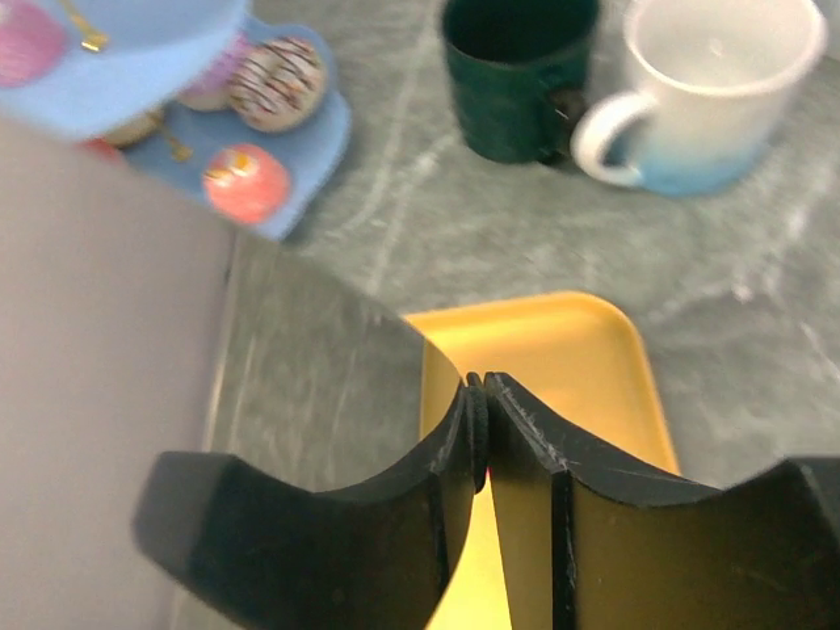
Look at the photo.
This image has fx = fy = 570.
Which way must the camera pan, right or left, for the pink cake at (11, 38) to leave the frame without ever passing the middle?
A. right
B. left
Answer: A
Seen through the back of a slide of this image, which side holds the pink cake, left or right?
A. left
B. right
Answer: B
